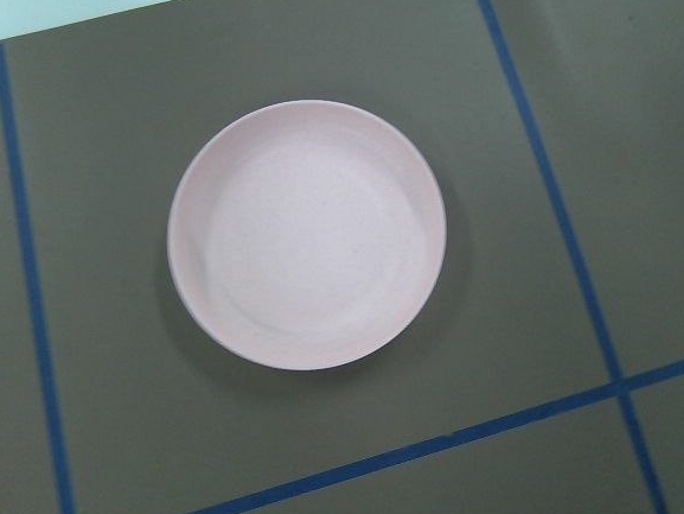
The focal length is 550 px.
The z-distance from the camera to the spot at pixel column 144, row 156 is 17 inches.
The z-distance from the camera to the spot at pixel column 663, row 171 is 18 inches.
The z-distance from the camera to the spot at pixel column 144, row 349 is 16 inches.
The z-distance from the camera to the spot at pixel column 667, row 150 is 18 inches.
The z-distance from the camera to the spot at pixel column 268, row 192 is 17 inches.
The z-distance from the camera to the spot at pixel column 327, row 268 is 17 inches.
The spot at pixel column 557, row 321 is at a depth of 17 inches.
